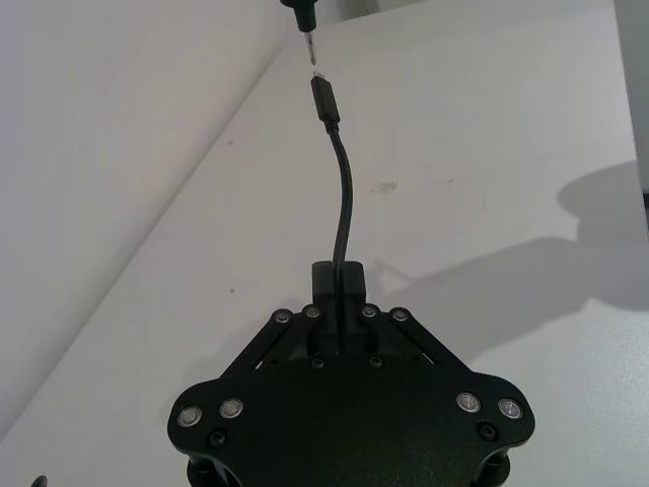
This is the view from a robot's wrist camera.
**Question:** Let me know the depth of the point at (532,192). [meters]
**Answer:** 0.345 meters.

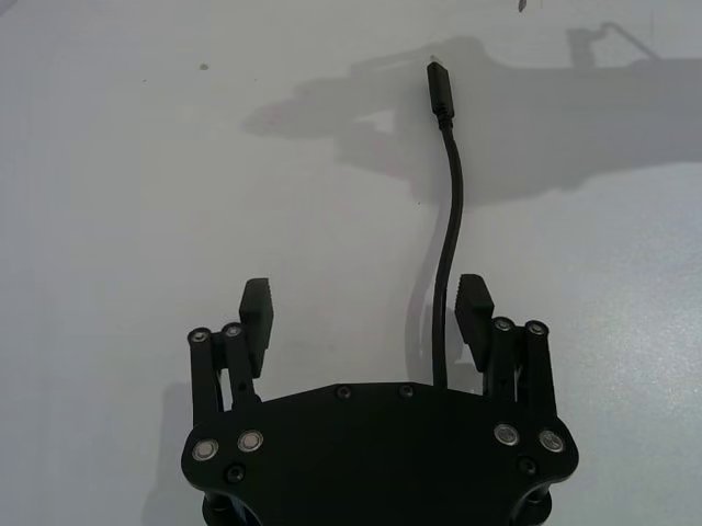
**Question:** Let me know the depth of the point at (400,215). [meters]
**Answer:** 0.200 meters.

